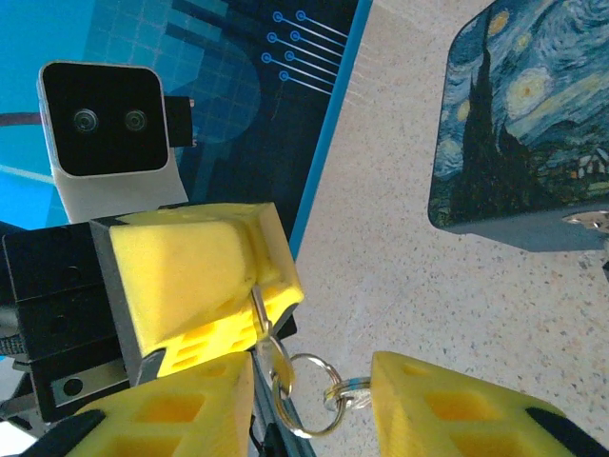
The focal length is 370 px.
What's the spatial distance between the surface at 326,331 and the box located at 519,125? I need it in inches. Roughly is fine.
14 inches
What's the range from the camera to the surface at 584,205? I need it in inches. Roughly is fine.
5 inches
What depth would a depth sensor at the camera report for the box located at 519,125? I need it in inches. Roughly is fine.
7 inches
